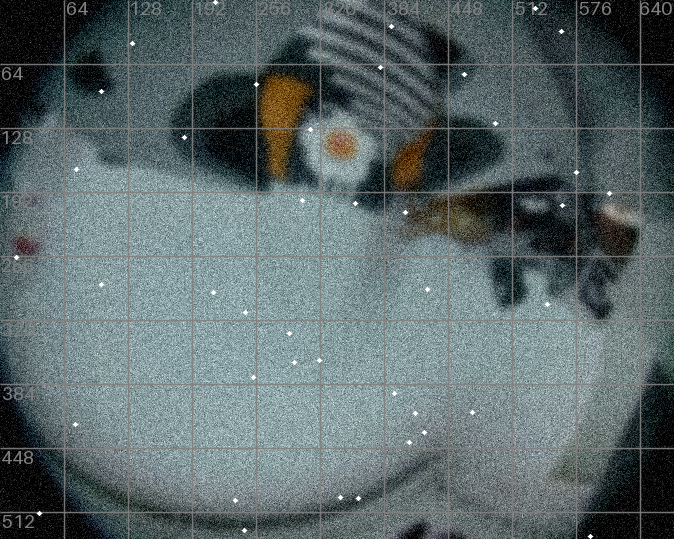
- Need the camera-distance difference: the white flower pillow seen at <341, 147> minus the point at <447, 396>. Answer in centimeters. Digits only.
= -49.7
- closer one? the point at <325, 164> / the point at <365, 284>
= point at <325, 164>
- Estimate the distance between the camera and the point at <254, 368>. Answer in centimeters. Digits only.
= 50.4
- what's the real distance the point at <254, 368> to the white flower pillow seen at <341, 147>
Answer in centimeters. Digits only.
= 94.4
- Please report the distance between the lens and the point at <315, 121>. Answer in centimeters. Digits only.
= 48.2
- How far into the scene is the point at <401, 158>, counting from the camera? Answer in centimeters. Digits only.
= 65.2
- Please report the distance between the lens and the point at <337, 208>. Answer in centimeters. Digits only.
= 72.2
